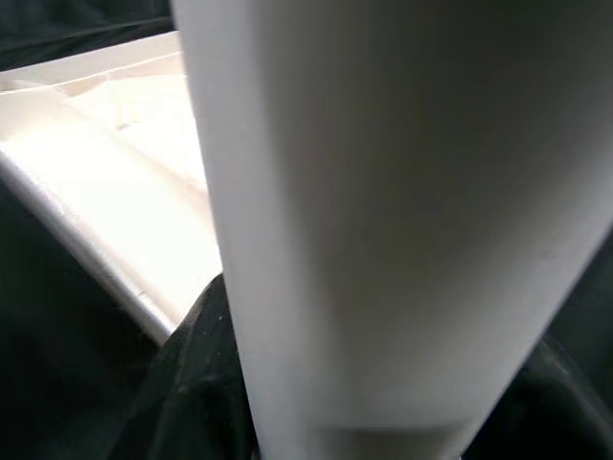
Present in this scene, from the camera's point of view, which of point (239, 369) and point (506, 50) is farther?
point (239, 369)

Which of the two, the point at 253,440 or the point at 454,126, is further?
the point at 253,440

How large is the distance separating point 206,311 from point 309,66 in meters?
0.042

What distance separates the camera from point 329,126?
4.4 centimetres

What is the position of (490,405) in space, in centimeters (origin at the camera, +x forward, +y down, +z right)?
(6.0, 2.8, 2.9)

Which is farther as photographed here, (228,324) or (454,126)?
(228,324)

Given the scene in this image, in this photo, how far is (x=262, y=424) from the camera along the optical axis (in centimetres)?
6.3

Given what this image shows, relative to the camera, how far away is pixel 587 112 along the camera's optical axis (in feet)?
0.136

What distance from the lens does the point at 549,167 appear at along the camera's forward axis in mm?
45

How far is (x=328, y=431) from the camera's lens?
0.058 metres

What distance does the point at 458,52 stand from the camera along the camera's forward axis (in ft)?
0.124

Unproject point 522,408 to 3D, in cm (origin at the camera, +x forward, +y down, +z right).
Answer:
(5.9, 2.8, 3.3)

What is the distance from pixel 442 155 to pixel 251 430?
52mm

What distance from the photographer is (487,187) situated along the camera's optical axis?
45 millimetres

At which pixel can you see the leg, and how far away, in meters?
[383,192], 0.046 meters

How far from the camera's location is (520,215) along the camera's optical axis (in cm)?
4.8

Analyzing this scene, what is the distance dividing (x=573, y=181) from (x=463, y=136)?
16 millimetres
